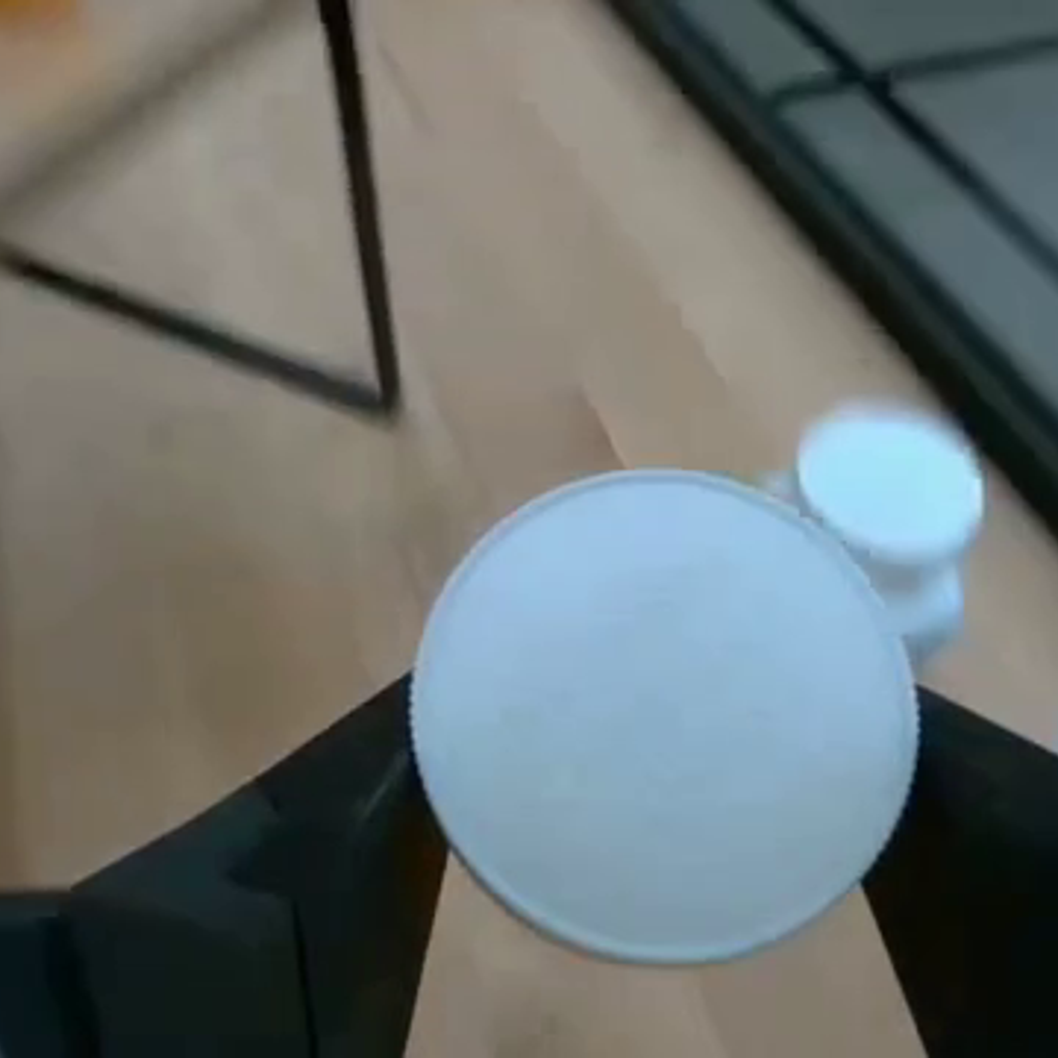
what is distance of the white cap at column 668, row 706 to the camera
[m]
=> about 0.082 meters
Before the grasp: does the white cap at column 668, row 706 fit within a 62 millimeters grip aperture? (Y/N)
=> Y
